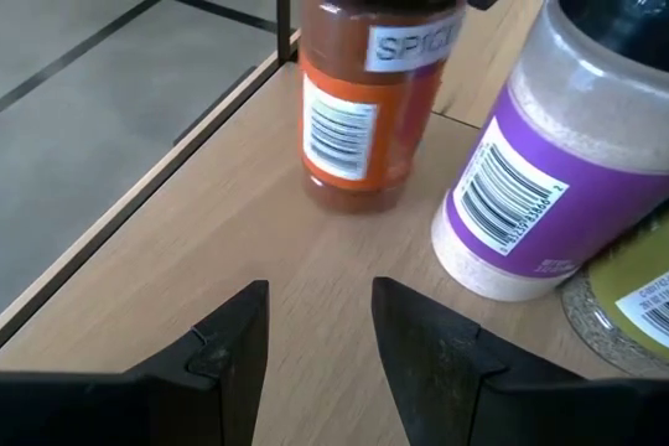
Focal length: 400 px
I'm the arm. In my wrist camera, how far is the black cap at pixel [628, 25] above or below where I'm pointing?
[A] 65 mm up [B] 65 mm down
A
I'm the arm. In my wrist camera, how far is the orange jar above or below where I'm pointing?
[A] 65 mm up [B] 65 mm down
A
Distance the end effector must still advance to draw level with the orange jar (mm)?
18 mm
